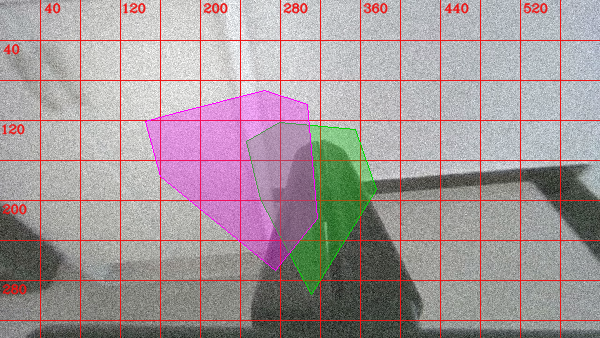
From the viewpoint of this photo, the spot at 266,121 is 91.5 cm away.
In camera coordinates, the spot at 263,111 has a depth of 88.6 cm.
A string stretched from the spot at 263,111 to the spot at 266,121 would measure 3.9 cm.
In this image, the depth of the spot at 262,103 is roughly 86.9 cm.
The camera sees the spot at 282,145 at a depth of 98.6 cm.
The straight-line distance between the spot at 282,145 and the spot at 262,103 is 16.9 cm.
